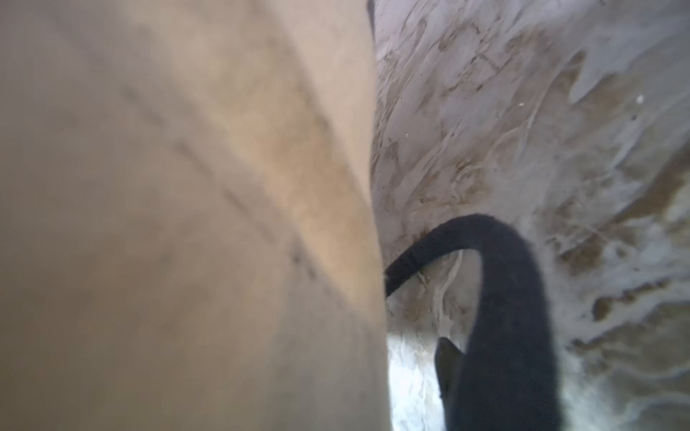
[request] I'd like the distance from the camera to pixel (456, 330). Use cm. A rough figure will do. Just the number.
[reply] 14
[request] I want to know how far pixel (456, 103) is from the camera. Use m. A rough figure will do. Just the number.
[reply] 0.16
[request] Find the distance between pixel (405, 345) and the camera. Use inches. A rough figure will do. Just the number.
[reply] 7
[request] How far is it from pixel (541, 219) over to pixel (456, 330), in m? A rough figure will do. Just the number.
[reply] 0.07
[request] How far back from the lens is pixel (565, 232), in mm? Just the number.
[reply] 105
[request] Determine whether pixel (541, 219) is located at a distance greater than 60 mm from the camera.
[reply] yes
